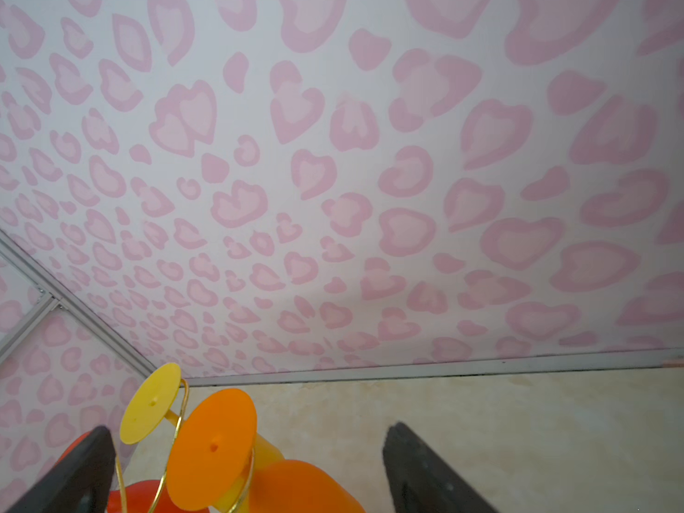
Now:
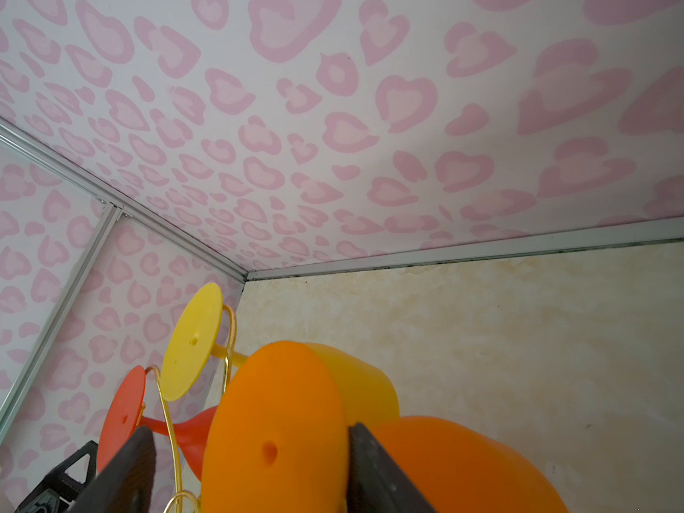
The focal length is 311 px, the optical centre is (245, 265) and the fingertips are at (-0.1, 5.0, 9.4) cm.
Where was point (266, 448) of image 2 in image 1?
[211, 446]
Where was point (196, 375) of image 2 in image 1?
[151, 429]
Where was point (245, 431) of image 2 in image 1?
[199, 436]
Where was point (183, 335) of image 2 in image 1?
[142, 399]
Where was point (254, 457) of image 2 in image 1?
[204, 449]
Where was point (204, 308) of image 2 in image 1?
[164, 380]
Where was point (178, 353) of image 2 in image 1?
[137, 413]
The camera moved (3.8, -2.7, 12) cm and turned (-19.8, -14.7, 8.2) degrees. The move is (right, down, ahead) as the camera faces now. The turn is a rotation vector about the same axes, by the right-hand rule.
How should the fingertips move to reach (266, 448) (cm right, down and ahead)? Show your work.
Same point in image 1: (211, 446)
Lens distortion: small
Without the rotation = (211, 446) rotated by (19.8, 14.7, -8.2) degrees = (307, 321)
Disparity in y = 321 − 448 = -127 px
Pixels from centre = 321 − 265 = 56 px
Depth = (focal length × move down − pixels from centre × move ahead) ÷ disparity = (311 × (-2.7) − 56 × 12) ÷ (-127) = (-839.7 − 672) ÷ (-127) = -1511.7 ÷ (-127) = 11.9 cm
Right of the camera ≈ 0.8 cm
Down from the camera ≈ 6.6 cm
From the fingertips = (right, down, depth) − fingertips = (0.8, 6.6, 11.9) − (-0.1, 5.0, 9.4) = (0.9, 1.6, 2.5) cm
Is that point where the fingertips would close? no
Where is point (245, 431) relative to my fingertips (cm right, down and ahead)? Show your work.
Same point in image 1: (199, 436)
Lens distortion: small
Without the rotation = (199, 436) rotated by (19.8, 14.7, -8.2) degrees = (295, 313)
Disparity in y = 313 − 431 = -118 px
Pixels from centre = 313 − 265 = 48 px
Depth = (focal length × move down − pixels from centre × move ahead) ÷ disparity = (311 × (-2.7) − 48 × 12) ÷ (-118) = (-839.7 − 576) ÷ (-118) = -1415.7 ÷ (-118) = 12.0 cm
Right of the camera ≈ 0.0 cm
Down from the camera ≈ 6.0 cm
From the fingertips = (right, down, depth) − fingertips = (0.0, 6.0, 12.0) − (-0.1, 5.0, 9.4) = (0.1, 1.0, 2.6) cm
Is that point where the fingertips would close? no
